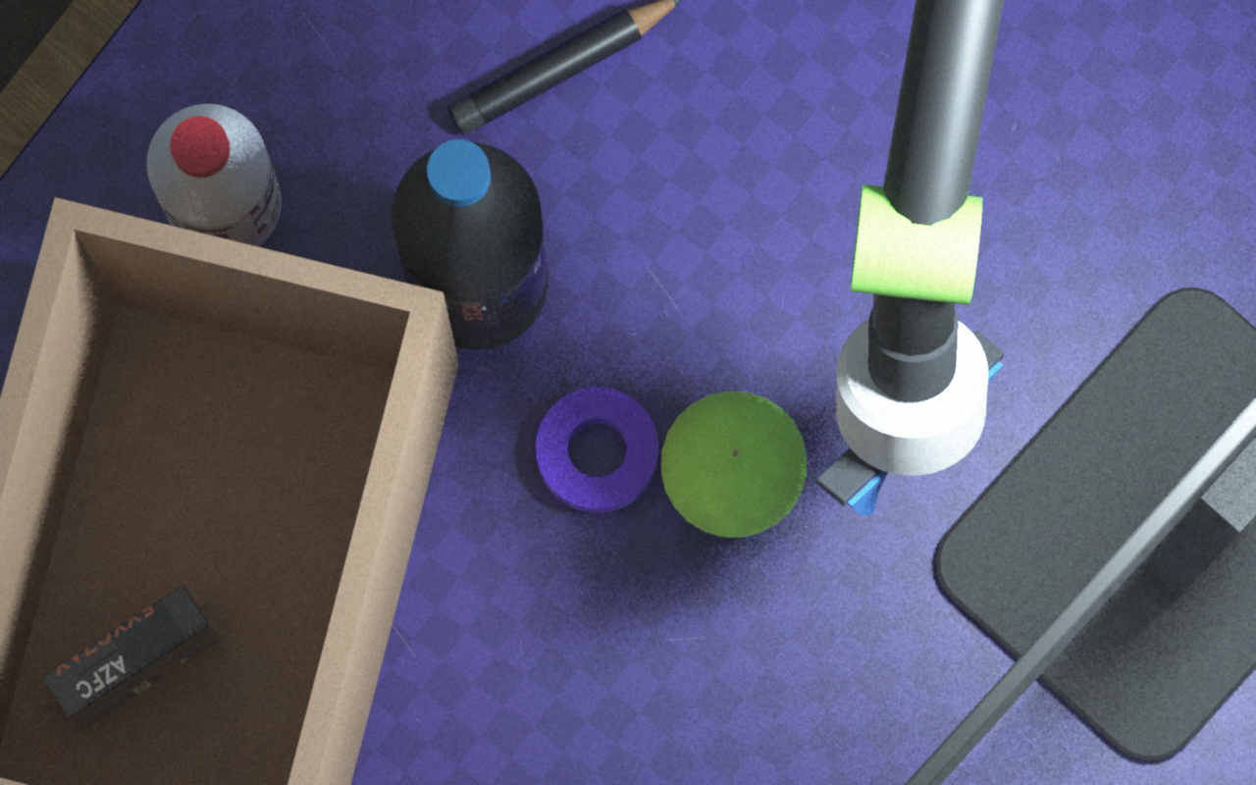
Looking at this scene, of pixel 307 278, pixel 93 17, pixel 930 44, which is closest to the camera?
pixel 930 44

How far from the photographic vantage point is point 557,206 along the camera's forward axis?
272.4 centimetres

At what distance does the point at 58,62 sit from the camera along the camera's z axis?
3.630m

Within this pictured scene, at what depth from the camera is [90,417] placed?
8.870ft

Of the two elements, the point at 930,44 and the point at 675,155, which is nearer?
the point at 930,44

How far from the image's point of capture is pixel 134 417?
2.703 meters

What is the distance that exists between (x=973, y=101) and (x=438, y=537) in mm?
508

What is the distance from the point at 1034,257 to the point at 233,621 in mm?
476

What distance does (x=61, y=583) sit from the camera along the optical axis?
2.689 meters

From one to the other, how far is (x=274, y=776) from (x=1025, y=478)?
433mm

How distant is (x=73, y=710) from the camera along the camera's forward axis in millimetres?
2605

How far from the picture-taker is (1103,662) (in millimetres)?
2674

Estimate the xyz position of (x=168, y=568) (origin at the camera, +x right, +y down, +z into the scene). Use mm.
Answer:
(-247, 95, 2691)

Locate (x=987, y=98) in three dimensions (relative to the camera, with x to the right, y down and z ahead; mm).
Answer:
(196, -160, 2733)

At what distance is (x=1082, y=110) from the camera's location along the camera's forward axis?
2.731 meters

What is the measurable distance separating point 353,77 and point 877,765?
0.471 metres

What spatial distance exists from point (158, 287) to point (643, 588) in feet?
1.014

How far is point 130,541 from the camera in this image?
2693 mm

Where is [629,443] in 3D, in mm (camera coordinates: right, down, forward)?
(1, 27, 2684)

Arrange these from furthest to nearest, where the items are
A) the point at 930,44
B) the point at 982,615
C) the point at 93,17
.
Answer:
1. the point at 93,17
2. the point at 982,615
3. the point at 930,44

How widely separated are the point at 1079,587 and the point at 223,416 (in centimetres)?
47.0
